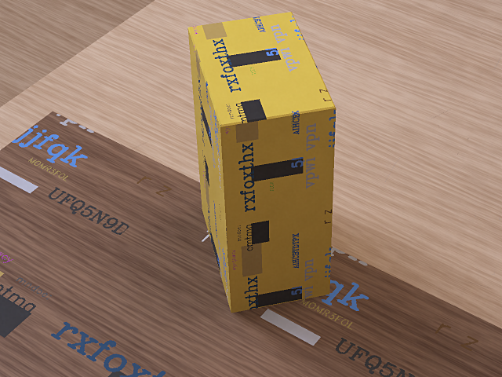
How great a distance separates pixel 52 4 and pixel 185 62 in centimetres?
180.4

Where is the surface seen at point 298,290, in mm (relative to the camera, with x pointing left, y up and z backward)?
(-29, -62, -661)

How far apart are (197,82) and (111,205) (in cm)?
14.2

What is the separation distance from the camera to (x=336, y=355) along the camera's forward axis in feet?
2.09

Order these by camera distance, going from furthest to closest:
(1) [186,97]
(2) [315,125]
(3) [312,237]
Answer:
(1) [186,97]
(3) [312,237]
(2) [315,125]

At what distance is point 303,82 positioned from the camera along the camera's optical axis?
0.59m

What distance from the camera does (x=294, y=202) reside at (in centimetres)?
61.0

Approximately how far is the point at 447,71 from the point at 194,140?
0.679ft

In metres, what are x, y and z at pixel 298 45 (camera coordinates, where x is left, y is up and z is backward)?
(-0.027, 0.081, -0.612)

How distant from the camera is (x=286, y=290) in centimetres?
65.9

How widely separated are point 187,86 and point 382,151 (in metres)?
0.16

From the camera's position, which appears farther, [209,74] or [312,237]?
[312,237]

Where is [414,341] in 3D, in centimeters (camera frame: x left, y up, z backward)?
(-9.7, -9.0, -64.2)

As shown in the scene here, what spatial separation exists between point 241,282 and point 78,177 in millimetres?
173

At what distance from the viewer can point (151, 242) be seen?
0.71 metres

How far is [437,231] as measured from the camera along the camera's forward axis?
2.330ft

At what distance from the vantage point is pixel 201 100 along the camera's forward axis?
0.62 m

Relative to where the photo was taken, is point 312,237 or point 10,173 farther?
point 10,173

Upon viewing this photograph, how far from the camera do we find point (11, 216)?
2.394ft

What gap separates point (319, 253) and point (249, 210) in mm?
61

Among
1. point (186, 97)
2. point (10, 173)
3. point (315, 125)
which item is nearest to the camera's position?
point (315, 125)

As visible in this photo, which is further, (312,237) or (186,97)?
(186,97)

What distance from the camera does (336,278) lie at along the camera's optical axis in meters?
0.68
